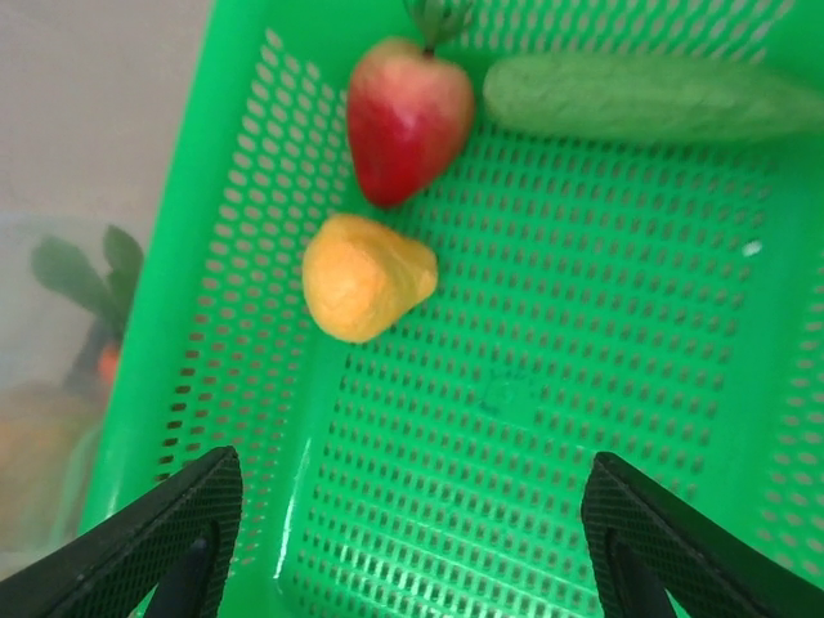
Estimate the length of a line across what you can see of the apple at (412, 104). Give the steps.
Real size ≈ 5.7 cm
Edges: (346, 107), (475, 102)
Size in the image = √((475 − 346)² + (107 − 102)²) = 129 px
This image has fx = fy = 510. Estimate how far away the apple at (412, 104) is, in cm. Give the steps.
Distance from the camera = focal length × real size ÷ size in the image = 510 × 5.7 ÷ 129 = 22.5 cm
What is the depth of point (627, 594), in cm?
8.1
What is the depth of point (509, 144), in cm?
24.5
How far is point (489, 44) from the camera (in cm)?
22.4
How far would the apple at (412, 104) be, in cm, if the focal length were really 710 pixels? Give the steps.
Distance from the camera = focal length × real size ÷ size in the image = 710 × 5.7 ÷ 129 = 31.4 cm
